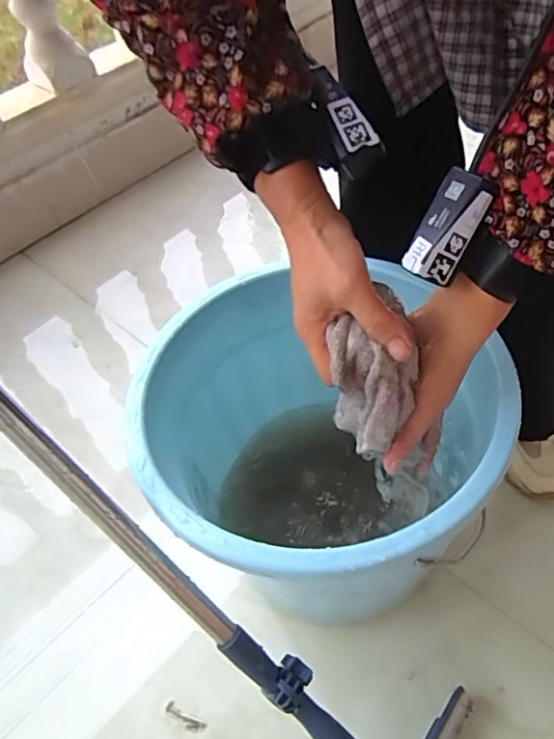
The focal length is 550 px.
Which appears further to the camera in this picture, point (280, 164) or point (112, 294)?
point (112, 294)

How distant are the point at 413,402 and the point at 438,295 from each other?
0.08 metres

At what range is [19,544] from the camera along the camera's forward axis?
78.1 cm

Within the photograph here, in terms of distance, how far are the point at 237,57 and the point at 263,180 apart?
69 millimetres

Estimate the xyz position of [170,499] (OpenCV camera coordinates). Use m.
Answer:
(-0.076, 0.097, 0.412)

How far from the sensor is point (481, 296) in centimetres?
37.3

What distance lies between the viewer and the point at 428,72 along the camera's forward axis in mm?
420

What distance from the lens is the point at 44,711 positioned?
2.007 feet

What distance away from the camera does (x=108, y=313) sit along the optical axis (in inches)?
57.84

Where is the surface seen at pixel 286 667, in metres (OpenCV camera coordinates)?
(0.008, 0.244, 0.433)

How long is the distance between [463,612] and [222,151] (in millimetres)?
527

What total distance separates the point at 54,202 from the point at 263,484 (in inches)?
30.59

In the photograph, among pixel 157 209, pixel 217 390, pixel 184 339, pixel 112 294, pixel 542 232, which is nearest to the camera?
pixel 542 232

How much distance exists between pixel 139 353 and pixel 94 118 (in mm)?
611

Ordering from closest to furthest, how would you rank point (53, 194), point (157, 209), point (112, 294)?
1. point (53, 194)
2. point (157, 209)
3. point (112, 294)

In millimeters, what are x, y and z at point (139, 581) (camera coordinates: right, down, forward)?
(-166, 262, 683)

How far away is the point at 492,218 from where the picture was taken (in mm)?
343

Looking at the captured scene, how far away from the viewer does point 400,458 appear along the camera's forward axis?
420mm

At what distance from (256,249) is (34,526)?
1.06 metres

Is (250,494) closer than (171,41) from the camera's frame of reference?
No

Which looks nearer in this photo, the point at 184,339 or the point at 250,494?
the point at 184,339

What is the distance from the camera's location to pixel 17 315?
127.7 cm

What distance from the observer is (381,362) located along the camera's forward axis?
0.36 metres
